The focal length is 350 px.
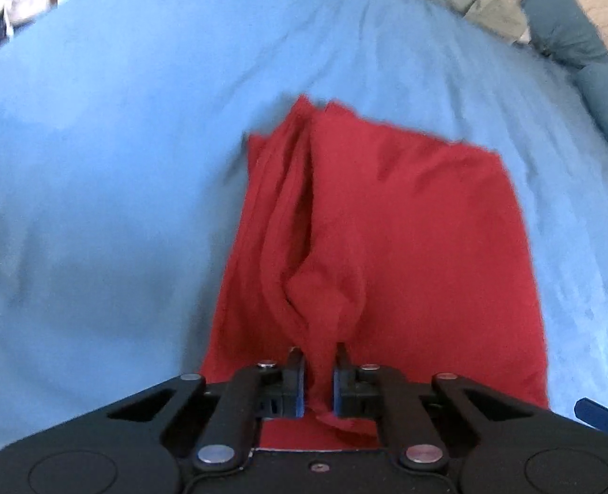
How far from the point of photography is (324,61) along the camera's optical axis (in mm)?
352

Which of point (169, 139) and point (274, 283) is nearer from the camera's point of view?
point (274, 283)

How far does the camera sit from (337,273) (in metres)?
0.18

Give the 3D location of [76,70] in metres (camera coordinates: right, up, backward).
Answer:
(-0.208, 0.164, -0.241)

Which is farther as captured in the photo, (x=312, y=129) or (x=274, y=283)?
(x=312, y=129)

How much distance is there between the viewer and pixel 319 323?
161 millimetres

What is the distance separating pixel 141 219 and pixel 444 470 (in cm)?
19.7

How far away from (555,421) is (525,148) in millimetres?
466

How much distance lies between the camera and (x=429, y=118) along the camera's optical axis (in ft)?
1.16

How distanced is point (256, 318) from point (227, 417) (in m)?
0.10

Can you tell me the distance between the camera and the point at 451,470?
0.172ft

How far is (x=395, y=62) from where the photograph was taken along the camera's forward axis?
409 millimetres

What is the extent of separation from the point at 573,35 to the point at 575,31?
0.063 feet

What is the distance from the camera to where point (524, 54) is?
2.511 ft

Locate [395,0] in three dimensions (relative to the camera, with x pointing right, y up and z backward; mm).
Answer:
(189, 546, -613)

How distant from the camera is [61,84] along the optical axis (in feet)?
0.75
